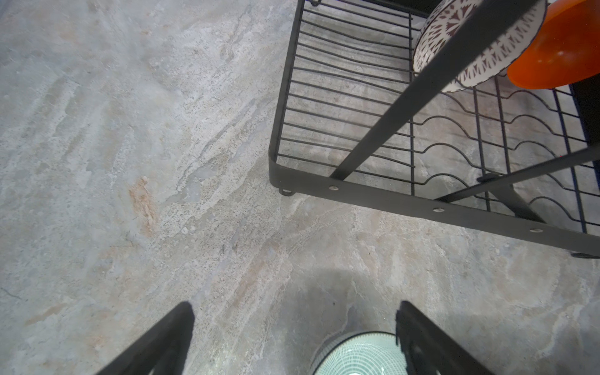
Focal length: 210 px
closer: the spot at pixel x=508, y=124 or the spot at pixel x=409, y=224 - The spot at pixel x=409, y=224.
Euclidean the spot at pixel x=87, y=164–the spot at pixel x=115, y=128 - 4.3 cm.
depth of the spot at pixel x=115, y=128 - 22.3 cm.
distance camera to the spot at pixel x=94, y=87 - 23.2 cm.
the spot at pixel x=87, y=164 depth value - 21.1 cm.
camera range to the spot at pixel x=172, y=152 - 22.5 cm.
camera depth of the spot at pixel x=197, y=176 - 22.2 cm.
est. distance the spot at pixel x=94, y=87 to the spot at pixel x=409, y=224 - 38.0 cm.
